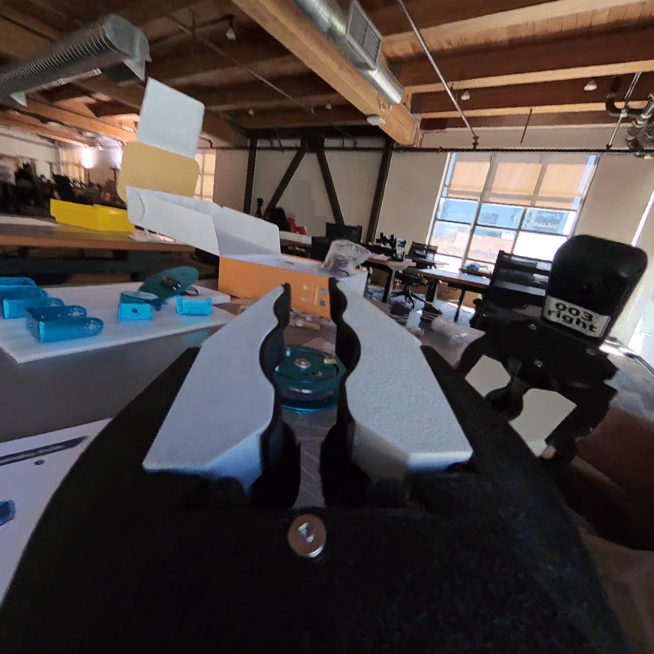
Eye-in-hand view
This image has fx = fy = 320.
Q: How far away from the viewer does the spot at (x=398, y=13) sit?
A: Approximately 339.0 centimeters
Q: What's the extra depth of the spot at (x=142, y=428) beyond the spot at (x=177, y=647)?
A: Approximately 2.9 centimeters
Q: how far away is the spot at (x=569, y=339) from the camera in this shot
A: Approximately 25.3 centimeters
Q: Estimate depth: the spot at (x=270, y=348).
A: Approximately 9.7 centimeters
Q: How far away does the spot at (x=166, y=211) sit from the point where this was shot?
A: Approximately 73.4 centimeters
